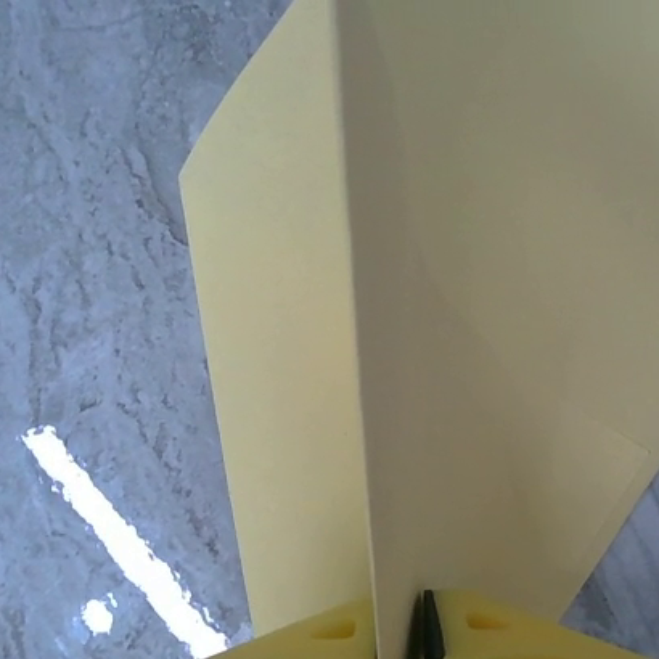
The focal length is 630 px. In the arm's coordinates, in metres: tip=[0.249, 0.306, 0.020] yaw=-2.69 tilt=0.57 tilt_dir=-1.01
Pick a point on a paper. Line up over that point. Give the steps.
Paper: at (550, 204)
Going straight down, the gripper lands at: (411, 624)
Gap right in the image ~ 0.024 m
Gap up in the image ~ 0.064 m
Image right, in the arm's axes = (cos(yaw), sin(yaw)) = (cos(-2.69), sin(-2.69)) = (-0.900, -0.436)
Image up, in the arm's axes = (-sin(yaw), cos(yaw)) = (0.436, -0.900)
Move = gap right * image right + gap up * image up = 0.024 * (-0.900, -0.436) + 0.064 * (0.436, -0.900) = (0.006, -0.068) m
Target = tip + move = (0.249, 0.306) + (0.006, -0.068) = (0.255, 0.238) m
Length of the move = sqrt(0.006**2 + (-0.068)**2) = 0.068 m
Lined up before the move (within 0.02 m)? 0.068 >= 0.02, so no
